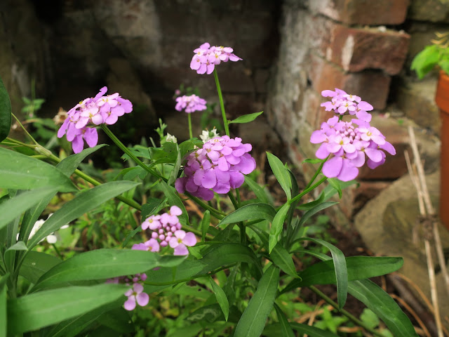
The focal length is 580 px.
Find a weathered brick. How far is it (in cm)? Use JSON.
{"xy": [367, 48], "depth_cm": 76.1}
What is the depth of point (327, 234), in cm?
82.3
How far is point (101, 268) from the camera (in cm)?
31.7
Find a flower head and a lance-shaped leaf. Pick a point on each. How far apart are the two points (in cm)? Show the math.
Flower head: at (92, 118), depth ≈ 34.7 cm
Lance-shaped leaf: at (58, 305), depth ≈ 29.2 cm
Gap in the image plane ≈ 10.0 cm
Depth gap = 34.7 - 29.2 = 5.5 cm
Distance = √(gap in the image plane² + depth gap²) = √(10.0² + 5.5²) = 11.4 cm
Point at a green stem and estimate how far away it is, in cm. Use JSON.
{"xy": [221, 102], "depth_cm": 41.3}
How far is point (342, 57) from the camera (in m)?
0.787
